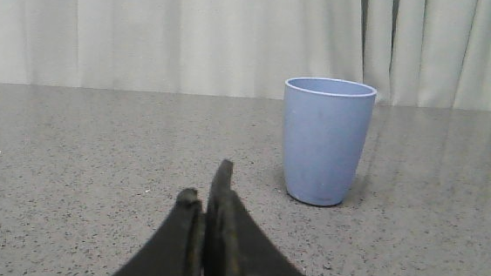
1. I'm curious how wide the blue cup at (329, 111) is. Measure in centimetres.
Measured across, the blue cup at (329, 111) comes to 6.6 cm.
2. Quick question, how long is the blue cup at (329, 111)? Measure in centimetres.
The span of the blue cup at (329, 111) along its longest direction is 12.0 cm.
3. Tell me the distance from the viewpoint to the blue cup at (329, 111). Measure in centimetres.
The blue cup at (329, 111) has a depth from the camera of 34.7 cm.
